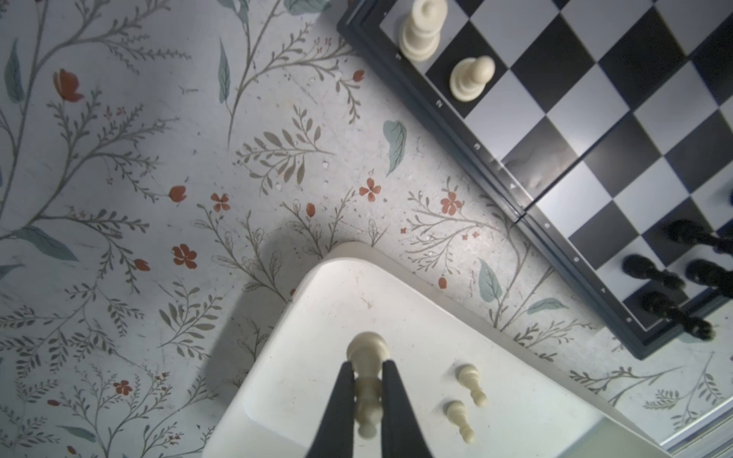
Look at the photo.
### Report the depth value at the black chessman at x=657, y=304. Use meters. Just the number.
0.145

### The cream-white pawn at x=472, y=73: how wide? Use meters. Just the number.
0.020

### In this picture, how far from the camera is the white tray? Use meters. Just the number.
0.200

